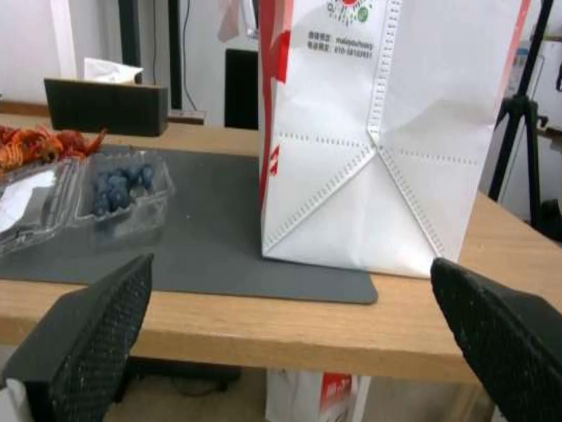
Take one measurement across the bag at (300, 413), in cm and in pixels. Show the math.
Real size ≈ 27.2 cm
Edges: (265, 411), (344, 416)
Apparent size = √((344 − 265)² + (416 − 411)²) = 79 px
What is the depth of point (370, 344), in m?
0.26
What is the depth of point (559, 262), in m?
0.40
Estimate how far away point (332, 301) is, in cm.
30.1
